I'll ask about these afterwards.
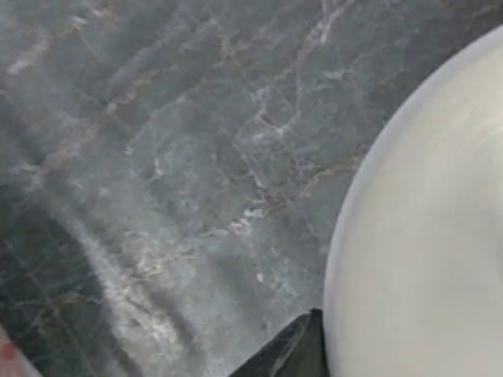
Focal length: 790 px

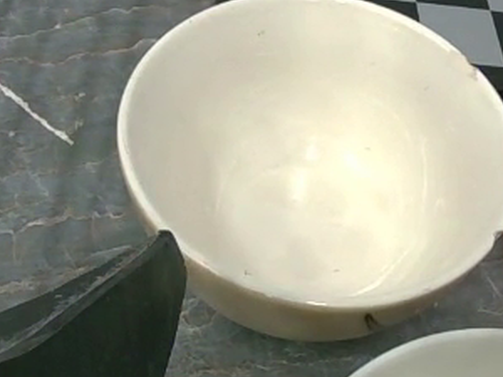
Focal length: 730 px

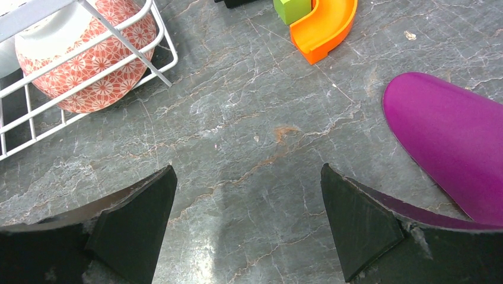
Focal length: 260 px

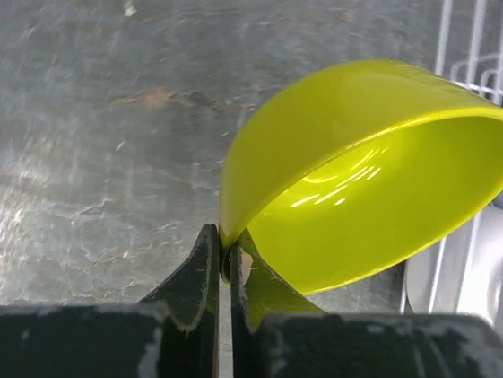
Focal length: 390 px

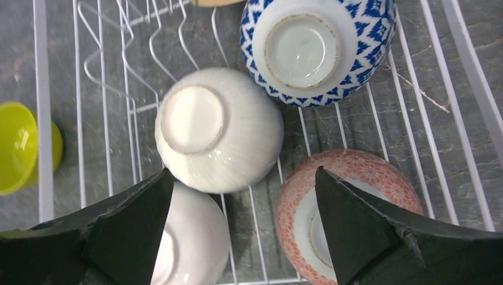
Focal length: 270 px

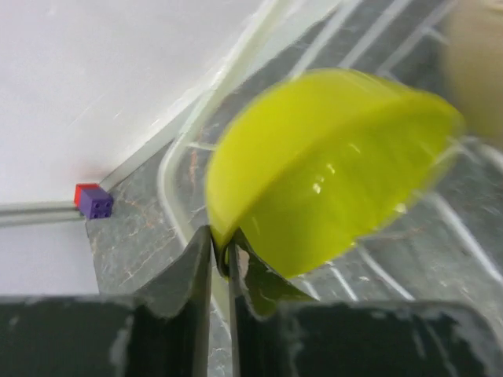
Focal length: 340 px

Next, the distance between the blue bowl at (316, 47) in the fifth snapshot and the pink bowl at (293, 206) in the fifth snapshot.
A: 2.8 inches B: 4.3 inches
B: 4.3 inches
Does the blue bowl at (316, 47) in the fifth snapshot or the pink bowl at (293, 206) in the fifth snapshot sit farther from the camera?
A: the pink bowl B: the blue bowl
A: the pink bowl
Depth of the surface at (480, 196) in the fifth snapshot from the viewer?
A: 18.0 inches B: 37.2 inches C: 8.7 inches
C: 8.7 inches
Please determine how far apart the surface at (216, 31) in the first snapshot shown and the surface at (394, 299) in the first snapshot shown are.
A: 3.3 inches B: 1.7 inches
A: 3.3 inches
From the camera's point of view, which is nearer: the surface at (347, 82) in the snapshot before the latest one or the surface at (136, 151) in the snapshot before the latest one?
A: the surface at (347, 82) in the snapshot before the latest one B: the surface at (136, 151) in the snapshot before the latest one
A: the surface at (347, 82) in the snapshot before the latest one
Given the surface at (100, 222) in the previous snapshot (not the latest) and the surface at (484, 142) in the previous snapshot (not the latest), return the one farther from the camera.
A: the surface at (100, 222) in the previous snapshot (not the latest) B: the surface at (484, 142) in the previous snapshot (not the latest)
B: the surface at (484, 142) in the previous snapshot (not the latest)
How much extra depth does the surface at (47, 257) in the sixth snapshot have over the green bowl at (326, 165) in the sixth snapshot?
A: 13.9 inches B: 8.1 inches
A: 13.9 inches
